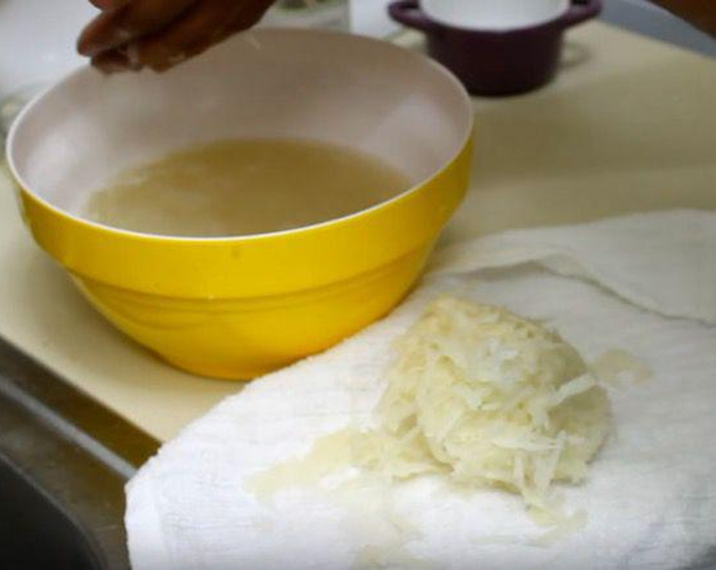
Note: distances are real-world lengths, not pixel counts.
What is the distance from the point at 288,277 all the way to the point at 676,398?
0.64ft

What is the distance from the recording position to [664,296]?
0.60 m

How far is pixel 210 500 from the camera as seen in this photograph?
1.63 feet

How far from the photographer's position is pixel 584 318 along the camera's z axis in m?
0.60

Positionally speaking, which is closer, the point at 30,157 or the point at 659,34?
the point at 30,157

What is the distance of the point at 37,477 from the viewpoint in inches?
22.0

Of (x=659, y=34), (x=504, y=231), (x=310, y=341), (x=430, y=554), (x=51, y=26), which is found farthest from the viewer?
(x=659, y=34)

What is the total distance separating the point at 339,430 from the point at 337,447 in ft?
0.04

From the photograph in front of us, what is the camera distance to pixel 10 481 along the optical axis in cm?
58

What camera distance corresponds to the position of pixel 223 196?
659 mm

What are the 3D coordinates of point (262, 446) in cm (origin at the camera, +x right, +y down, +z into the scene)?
(-4, 7, 52)

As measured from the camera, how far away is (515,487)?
0.49m

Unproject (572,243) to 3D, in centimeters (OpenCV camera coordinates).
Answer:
(12, -2, 64)

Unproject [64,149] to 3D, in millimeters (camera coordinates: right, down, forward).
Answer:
(-176, -81, 680)

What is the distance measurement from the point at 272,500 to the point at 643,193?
364 mm

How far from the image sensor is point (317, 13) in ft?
2.85

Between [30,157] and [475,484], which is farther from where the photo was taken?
[30,157]

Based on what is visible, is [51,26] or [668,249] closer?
[668,249]

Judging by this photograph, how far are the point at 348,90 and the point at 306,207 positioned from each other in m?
0.13

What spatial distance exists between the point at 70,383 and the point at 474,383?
0.22 meters

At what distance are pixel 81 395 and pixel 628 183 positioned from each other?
1.25ft

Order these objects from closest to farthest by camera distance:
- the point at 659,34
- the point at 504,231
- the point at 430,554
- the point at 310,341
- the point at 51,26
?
the point at 430,554 → the point at 310,341 → the point at 504,231 → the point at 51,26 → the point at 659,34

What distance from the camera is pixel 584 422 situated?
51 cm
